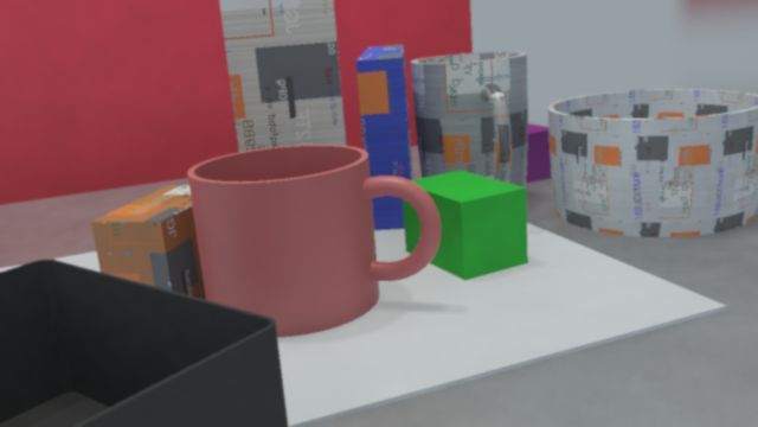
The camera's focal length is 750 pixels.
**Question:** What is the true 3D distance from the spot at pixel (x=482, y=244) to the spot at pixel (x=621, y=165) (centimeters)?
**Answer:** about 11 cm

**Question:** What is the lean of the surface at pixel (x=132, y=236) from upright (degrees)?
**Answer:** about 0 deg

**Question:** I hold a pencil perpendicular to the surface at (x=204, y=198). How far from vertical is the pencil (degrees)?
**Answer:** about 90 deg

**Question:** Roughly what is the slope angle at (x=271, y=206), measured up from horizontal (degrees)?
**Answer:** about 90 deg

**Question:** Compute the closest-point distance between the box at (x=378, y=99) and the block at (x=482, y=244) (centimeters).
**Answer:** about 4 cm

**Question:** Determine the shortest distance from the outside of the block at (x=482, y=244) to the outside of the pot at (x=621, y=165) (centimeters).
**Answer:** about 7 cm

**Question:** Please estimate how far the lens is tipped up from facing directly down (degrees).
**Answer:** about 75 deg

